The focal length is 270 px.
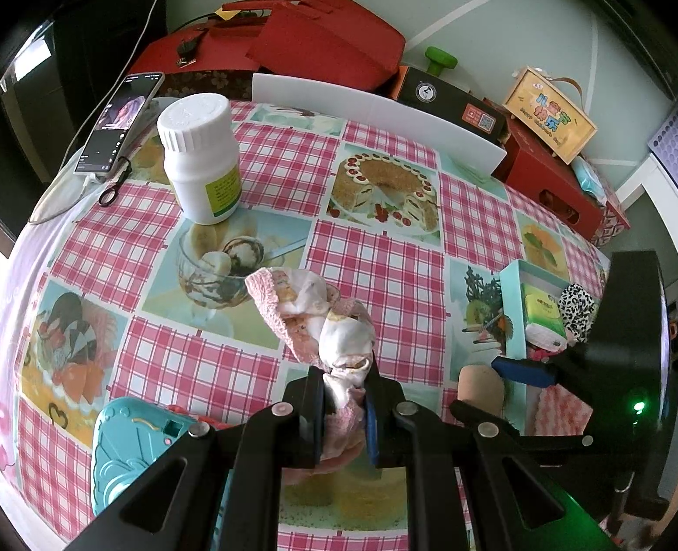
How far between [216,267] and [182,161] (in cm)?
8.7

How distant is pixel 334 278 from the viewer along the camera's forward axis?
208 millimetres

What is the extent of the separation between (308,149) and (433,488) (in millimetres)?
297

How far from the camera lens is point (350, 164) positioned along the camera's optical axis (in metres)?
0.272

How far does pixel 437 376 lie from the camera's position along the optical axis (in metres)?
0.186

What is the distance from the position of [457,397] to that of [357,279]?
0.409 ft

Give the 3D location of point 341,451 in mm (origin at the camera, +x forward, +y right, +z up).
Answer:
(91, 1, -70)

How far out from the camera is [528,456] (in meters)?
0.047

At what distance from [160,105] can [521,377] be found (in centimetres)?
53.9

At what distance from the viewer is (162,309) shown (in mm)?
168

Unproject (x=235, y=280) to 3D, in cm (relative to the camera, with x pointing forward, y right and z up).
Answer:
(19.2, -7.8, -0.3)

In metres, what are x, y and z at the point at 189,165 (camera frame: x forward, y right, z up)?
(0.146, -0.098, 0.073)

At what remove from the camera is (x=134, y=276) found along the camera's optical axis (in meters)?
0.172

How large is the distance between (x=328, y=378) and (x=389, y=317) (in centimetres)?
11.8

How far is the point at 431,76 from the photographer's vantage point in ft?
0.917

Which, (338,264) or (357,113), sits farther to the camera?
(357,113)

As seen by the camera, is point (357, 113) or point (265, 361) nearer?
point (265, 361)

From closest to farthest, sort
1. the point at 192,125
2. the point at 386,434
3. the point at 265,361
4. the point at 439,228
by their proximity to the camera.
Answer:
the point at 386,434 → the point at 192,125 → the point at 265,361 → the point at 439,228

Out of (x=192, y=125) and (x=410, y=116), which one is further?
(x=410, y=116)

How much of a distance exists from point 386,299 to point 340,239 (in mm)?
64

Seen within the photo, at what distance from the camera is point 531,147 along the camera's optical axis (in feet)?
1.246

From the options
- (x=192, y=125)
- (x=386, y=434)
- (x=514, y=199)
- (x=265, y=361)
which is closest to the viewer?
(x=386, y=434)

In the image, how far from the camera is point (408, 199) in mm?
268
